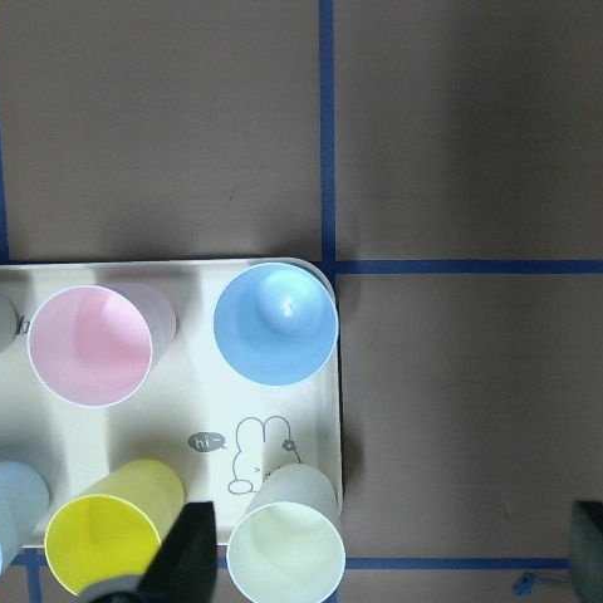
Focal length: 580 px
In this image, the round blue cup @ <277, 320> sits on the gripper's left.
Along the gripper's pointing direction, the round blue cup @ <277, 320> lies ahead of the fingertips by 10.9 inches.
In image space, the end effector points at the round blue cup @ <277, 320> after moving up.
